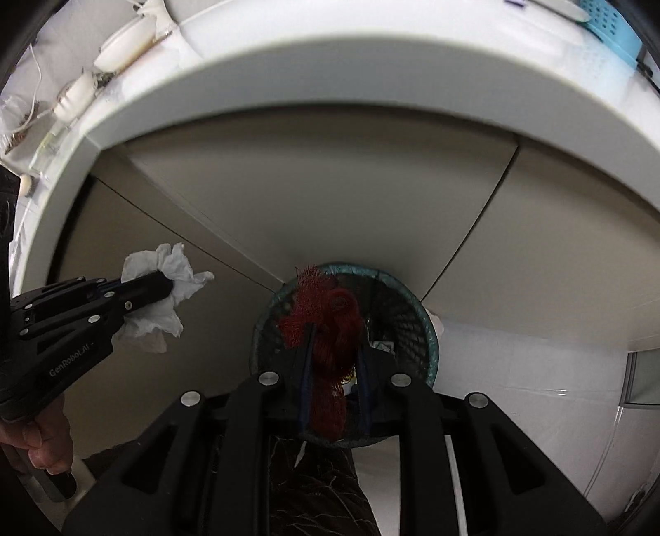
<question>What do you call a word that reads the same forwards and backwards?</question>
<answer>A word that reads the same both ways is called a palindrome.</answer>
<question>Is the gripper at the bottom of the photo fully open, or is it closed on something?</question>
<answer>It is closed on something red.</answer>
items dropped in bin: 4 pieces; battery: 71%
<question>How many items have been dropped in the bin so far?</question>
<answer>4 pieces have been dropped in the bin so far.</answer>
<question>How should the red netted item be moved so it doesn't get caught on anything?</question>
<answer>Lift it slowly and keep its loose mesh clear of the edges around it.</answer>
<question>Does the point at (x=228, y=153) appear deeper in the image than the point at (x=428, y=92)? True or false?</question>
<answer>True.</answer>
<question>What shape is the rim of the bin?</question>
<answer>Round</answer>
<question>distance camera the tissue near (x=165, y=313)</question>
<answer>13.5 cm.</answer>
